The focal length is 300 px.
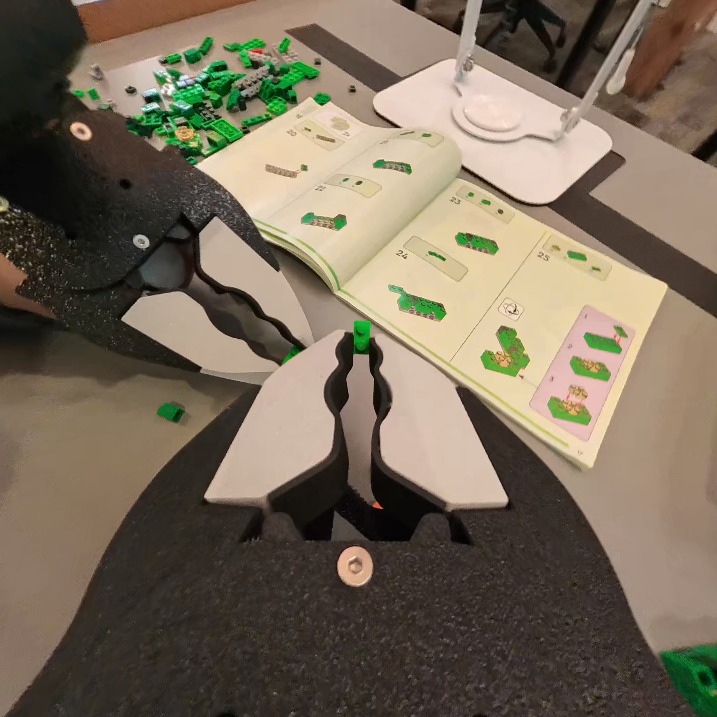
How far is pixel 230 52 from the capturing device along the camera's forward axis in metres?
0.363

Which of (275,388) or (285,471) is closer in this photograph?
(285,471)

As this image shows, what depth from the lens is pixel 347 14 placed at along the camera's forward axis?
42.1 cm

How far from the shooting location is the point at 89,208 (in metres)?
0.122

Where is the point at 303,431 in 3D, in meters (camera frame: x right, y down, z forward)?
(-0.014, 0.019, 0.079)

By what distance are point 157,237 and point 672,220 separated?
1.355 ft

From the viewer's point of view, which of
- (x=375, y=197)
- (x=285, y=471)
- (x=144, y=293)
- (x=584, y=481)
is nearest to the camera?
(x=285, y=471)

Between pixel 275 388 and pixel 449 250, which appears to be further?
pixel 449 250

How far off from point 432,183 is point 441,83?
0.645ft

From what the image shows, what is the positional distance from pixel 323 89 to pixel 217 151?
153mm

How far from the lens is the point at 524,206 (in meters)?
0.276

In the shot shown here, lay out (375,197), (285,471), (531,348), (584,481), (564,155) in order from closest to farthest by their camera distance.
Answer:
(285,471) < (584,481) < (531,348) < (375,197) < (564,155)

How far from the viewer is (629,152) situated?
1.045 ft

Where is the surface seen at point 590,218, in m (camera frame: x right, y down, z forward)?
(0.211, -0.127, 0.273)

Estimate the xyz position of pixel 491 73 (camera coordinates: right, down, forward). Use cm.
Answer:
(16.0, -34.4, 36.3)

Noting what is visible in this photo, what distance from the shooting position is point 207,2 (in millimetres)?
396

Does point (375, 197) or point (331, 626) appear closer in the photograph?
point (331, 626)

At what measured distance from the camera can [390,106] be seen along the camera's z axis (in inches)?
12.88

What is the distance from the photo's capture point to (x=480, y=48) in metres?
0.399

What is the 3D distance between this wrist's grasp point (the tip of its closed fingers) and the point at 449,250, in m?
0.150

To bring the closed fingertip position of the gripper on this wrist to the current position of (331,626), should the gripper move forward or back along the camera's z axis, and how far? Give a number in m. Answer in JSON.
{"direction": "back", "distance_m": 0.100}

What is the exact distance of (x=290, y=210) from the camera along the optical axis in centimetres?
24.3

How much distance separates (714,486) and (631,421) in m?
0.054

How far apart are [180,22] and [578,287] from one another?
1.881 ft

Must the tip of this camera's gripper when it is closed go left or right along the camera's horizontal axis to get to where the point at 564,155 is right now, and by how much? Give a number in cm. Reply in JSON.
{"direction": "right", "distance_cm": 20.8}

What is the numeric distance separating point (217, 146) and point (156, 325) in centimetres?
24.1

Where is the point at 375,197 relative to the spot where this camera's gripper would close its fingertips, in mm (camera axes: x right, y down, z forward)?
(13, -116, 91)
